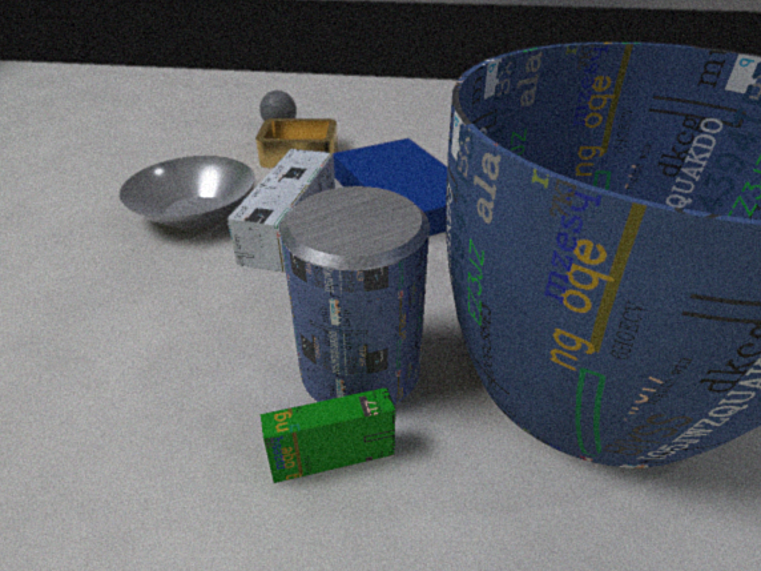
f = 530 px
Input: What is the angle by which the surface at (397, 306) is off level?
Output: 90 deg
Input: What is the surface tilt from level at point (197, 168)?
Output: 48 deg
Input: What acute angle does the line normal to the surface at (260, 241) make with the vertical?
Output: 90 deg
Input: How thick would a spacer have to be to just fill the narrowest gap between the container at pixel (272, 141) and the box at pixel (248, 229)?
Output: 5.0 centimeters
